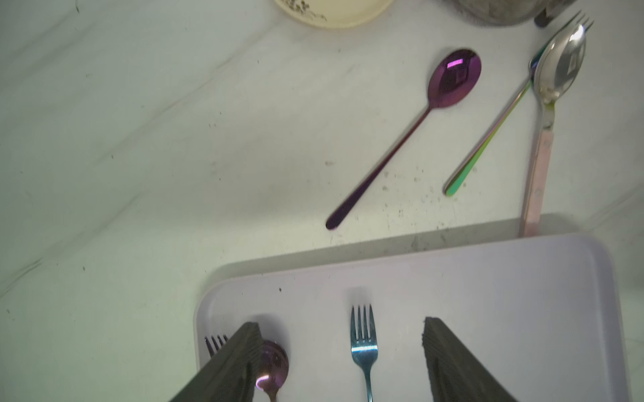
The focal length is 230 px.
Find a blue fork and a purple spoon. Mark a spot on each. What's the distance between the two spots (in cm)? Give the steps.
Blue fork: at (363, 341), depth ≈ 19.9 cm
Purple spoon: at (457, 73), depth ≈ 21.1 cm
Gap in the image plane ≈ 24.5 cm
Depth gap = 21.1 − 19.9 = 1.2 cm
Distance = √(gap in the image plane² + depth gap²) = √(24.5² + 1.2²) = 24.5 cm
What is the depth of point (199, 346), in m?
0.200
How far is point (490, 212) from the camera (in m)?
0.217
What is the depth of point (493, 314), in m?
0.209
